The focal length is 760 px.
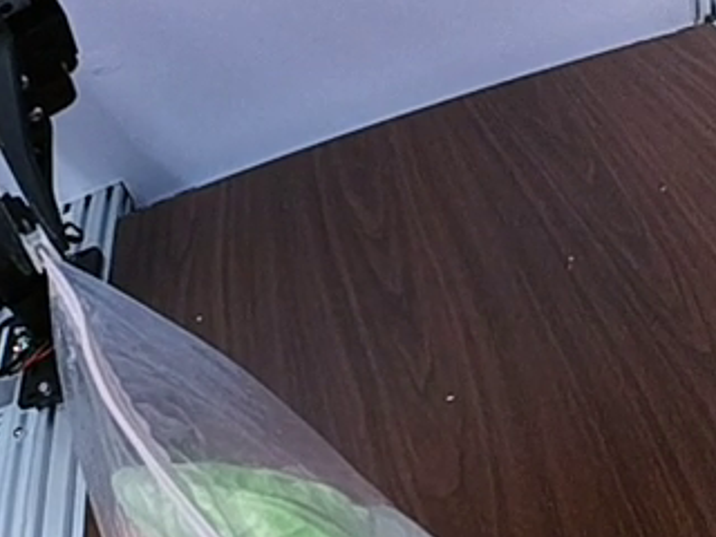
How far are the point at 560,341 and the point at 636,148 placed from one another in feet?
0.745

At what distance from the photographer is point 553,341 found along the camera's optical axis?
1.723 ft

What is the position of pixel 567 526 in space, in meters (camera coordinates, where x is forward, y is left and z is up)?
(0.424, -0.125, -0.153)

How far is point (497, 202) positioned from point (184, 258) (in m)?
0.298

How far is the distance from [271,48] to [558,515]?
0.546 m

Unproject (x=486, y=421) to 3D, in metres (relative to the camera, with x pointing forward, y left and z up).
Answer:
(0.495, -0.086, -0.102)

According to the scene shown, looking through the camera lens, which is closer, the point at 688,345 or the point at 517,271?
the point at 688,345

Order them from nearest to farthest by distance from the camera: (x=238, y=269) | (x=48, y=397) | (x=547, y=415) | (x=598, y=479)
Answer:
(x=598, y=479) < (x=547, y=415) < (x=48, y=397) < (x=238, y=269)

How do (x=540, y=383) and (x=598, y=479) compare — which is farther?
(x=540, y=383)

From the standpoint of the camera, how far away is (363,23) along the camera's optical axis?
2.503ft

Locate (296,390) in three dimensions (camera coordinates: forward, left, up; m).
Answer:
(0.561, 0.046, -0.091)

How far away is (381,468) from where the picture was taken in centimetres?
49.0

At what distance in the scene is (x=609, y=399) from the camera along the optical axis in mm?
478

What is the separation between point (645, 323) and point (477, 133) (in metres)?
0.286

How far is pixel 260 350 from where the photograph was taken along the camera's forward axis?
60.2 cm

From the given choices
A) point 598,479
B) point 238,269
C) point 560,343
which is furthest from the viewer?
point 238,269

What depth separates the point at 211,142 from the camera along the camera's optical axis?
0.829 m

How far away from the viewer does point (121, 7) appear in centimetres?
71.3

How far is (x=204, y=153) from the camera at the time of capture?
83.6cm

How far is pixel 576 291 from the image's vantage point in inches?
21.70

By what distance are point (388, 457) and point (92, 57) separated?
526 millimetres

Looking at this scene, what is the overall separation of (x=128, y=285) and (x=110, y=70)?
234 millimetres

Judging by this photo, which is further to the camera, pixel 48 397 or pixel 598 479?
pixel 48 397
